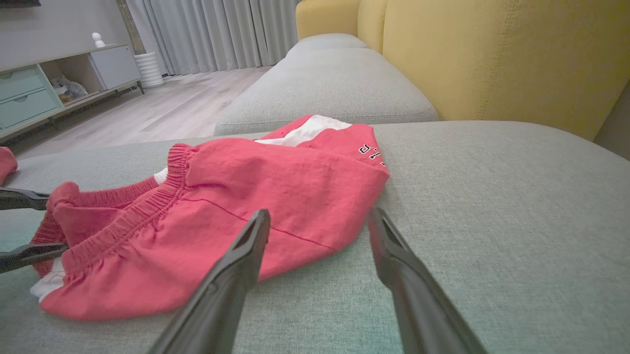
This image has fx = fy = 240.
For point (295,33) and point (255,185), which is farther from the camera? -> Point (295,33)
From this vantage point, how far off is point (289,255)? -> About 6.1 inches
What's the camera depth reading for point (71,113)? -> About 85.4 inches
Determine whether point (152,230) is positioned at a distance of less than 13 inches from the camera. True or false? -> True
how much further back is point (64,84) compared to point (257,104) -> About 52.2 inches
